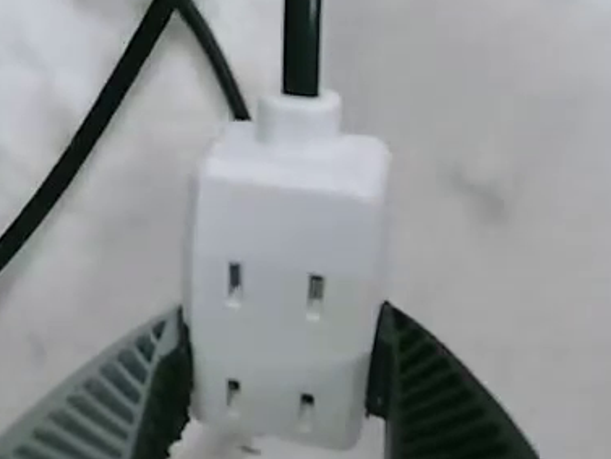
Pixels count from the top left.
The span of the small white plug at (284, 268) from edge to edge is 29 mm.
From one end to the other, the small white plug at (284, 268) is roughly 55 mm.
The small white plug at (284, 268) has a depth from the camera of 108 mm.
